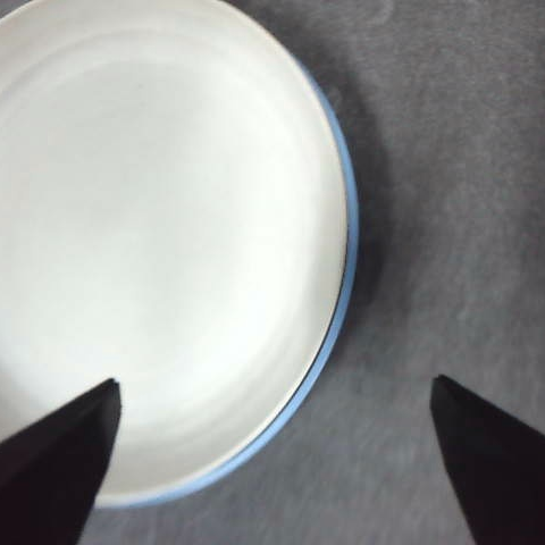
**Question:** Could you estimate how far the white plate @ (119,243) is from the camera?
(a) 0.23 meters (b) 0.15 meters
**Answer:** (a)

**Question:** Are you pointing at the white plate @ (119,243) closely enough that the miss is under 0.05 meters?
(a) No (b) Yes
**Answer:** (a)

